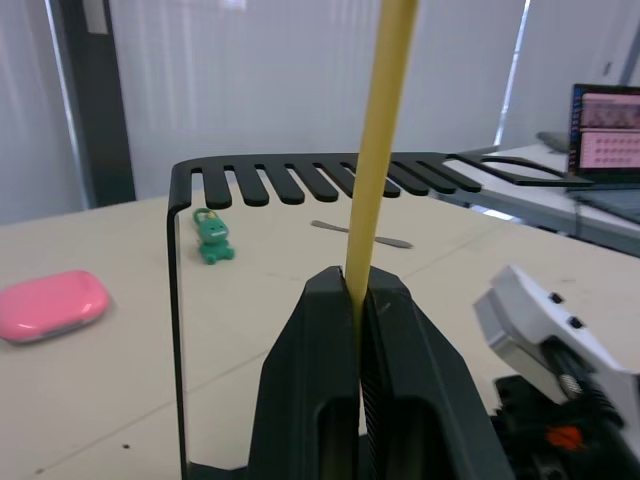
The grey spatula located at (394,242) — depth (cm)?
50.7 centimetres
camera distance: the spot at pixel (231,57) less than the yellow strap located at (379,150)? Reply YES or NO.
NO
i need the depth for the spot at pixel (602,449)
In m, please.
0.134 metres
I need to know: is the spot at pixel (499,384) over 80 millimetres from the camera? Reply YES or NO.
YES
